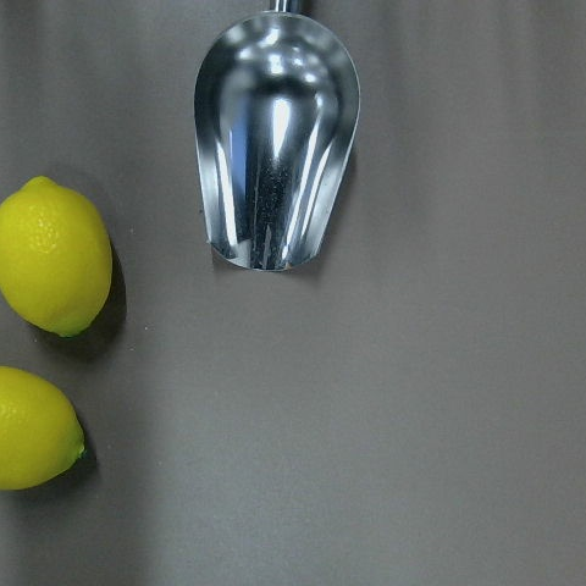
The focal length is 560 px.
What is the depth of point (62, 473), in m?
0.370
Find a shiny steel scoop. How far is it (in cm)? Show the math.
Position in the image: (276, 103)
Opposite edges: (197, 134), (353, 134)
Span in the image = 353 - 197 = 156 px
Actual span ≈ 9.4 cm
Depth = focal length · actual span / span in the image = 560 · 9.4 / 156 = 33.7 cm
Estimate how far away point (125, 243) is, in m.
0.369
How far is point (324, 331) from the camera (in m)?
0.373
